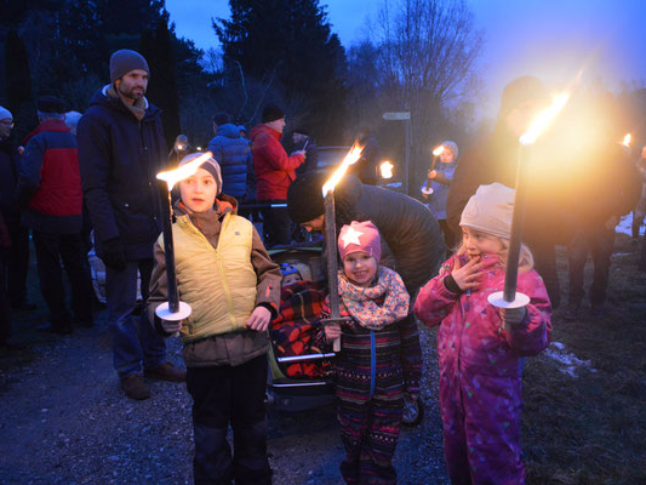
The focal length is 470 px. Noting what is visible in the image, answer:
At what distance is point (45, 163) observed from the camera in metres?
5.12

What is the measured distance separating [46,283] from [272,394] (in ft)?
11.3

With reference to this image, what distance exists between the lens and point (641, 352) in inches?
179

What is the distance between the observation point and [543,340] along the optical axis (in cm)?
188

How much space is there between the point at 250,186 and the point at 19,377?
5.27 meters

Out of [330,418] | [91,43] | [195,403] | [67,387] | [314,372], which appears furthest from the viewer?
[91,43]

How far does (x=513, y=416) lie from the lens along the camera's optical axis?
6.99ft

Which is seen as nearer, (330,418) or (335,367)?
(335,367)

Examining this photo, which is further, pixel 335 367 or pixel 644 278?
pixel 644 278

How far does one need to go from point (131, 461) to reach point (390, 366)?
6.44 ft

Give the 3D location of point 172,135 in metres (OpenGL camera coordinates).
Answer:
(-5.83, 4.17, -18.56)

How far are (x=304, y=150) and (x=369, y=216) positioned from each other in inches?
164

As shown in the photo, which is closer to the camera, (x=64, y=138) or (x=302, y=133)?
(x=64, y=138)

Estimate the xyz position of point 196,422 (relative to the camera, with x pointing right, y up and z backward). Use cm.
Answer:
(-66, -94, -249)

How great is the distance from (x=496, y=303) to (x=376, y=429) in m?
1.57

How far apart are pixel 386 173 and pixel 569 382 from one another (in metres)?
6.67

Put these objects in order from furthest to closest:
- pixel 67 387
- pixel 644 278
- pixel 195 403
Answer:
1. pixel 644 278
2. pixel 67 387
3. pixel 195 403

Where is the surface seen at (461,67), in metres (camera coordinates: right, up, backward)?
(7.62, 9.64, -25.77)

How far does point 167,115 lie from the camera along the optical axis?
1901 centimetres

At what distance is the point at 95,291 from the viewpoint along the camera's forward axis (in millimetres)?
6153

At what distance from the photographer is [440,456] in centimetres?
309

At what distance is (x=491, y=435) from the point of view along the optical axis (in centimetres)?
210

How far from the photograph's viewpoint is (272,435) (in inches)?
135
